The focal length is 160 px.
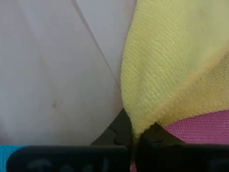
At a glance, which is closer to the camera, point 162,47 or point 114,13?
point 162,47

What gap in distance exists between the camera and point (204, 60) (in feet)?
0.339

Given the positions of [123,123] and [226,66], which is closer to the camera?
[123,123]

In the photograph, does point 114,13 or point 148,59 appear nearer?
point 148,59

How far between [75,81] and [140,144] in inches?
2.70

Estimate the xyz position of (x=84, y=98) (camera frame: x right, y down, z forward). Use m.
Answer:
(-0.023, 0.009, 0.115)

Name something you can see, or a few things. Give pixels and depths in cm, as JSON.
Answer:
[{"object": "yellow towel", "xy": [189, 62], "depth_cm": 10.2}]

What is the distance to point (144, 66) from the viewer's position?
0.101 meters

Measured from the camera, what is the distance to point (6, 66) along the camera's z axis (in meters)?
0.119

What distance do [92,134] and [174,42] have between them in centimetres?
8.5

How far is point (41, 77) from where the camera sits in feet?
0.385

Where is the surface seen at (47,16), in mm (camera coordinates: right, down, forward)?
(-54, -56, 123)

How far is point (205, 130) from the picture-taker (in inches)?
4.17

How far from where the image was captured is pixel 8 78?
0.386 feet

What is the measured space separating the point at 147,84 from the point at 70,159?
0.069 metres

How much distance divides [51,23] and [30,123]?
79 millimetres

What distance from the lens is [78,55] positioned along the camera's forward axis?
0.119 meters

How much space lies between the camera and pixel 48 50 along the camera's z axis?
12.0cm
